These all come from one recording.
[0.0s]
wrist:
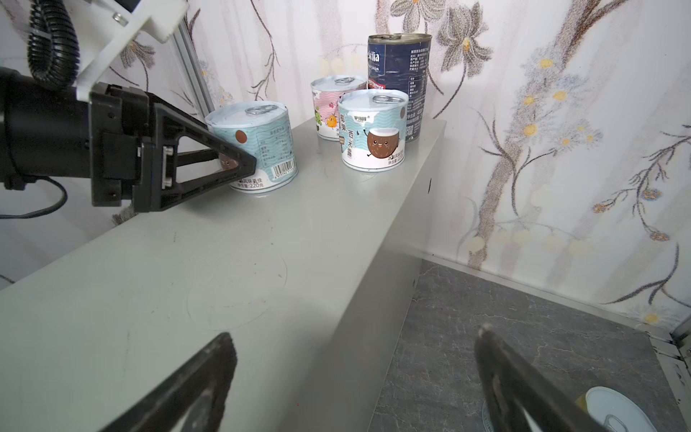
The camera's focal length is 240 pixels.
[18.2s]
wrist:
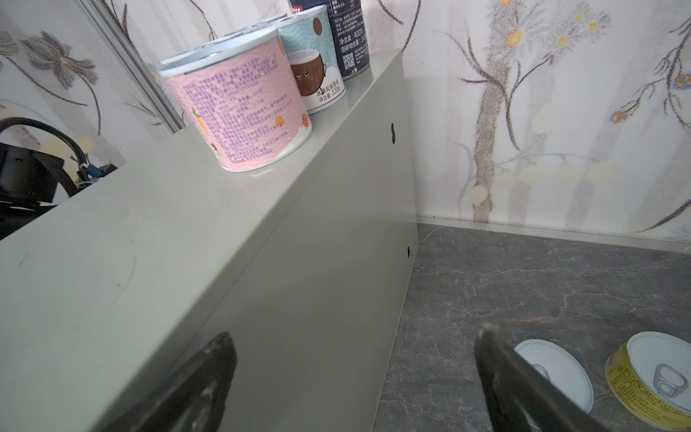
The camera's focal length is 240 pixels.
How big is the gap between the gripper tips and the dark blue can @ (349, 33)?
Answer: about 25.6 centimeters
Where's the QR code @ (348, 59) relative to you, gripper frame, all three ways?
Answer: left: 0.3 centimeters, up: 10.1 centimeters, forward: 22.5 centimeters
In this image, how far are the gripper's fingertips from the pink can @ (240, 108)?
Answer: about 13.1 centimeters
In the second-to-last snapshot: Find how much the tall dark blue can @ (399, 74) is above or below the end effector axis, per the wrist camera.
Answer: up: 8.8 centimeters
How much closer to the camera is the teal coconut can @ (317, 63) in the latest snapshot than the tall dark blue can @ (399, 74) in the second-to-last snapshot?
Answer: 7.4 centimeters
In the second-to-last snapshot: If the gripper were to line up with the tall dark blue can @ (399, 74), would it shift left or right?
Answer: right
